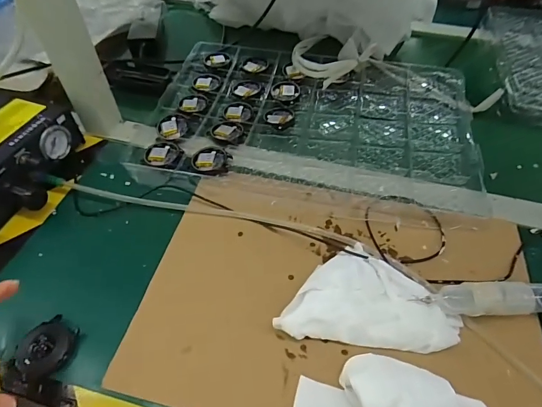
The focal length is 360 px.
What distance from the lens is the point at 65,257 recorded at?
38.9 cm

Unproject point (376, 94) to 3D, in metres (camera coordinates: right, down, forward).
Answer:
(0.164, -0.169, 0.562)

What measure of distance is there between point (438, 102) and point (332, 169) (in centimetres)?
22.5

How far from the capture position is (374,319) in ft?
1.06

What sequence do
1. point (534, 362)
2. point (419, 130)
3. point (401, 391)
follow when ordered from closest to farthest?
point (401, 391)
point (534, 362)
point (419, 130)

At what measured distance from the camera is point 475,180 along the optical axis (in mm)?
427

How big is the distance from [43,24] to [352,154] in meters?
0.39

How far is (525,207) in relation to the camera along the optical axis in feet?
1.39

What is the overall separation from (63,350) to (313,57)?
52.5 cm

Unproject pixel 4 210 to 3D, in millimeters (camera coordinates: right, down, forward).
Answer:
(-296, 7, 402)

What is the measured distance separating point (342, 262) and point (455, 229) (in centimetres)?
14.2

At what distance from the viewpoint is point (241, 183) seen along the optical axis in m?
0.44

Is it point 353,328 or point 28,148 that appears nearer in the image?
point 353,328

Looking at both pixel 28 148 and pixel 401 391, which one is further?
pixel 28 148

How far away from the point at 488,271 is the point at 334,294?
16.4 cm

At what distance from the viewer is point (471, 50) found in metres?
0.69

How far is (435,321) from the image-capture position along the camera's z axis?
319mm

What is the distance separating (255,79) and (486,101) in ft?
1.15

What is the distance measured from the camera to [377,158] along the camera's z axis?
0.48 metres

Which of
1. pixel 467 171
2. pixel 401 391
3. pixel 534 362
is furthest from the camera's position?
pixel 467 171

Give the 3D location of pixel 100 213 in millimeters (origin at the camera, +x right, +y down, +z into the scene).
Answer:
(-199, 12, 420)

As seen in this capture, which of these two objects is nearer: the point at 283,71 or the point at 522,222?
the point at 522,222

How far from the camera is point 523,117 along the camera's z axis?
22.21 inches
